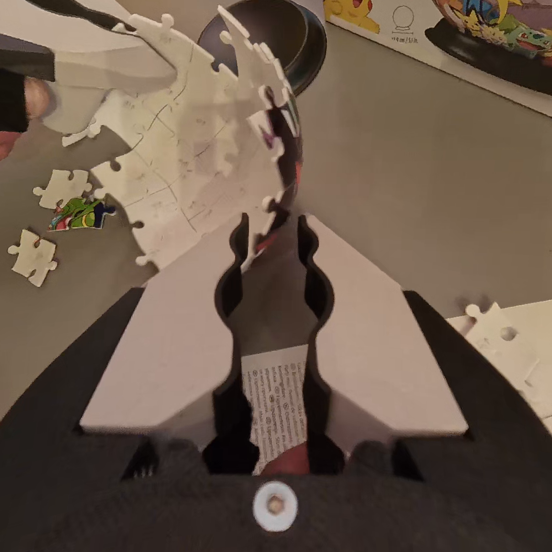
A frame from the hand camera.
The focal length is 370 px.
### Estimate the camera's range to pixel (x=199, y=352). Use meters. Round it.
0.08 meters

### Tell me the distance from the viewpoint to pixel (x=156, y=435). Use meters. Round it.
0.06 meters

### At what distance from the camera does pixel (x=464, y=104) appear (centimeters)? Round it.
19 centimeters

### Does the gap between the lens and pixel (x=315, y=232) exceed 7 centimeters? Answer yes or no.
Yes

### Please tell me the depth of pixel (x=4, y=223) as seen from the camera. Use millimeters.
251 millimeters

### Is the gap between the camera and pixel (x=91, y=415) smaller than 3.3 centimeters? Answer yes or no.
No

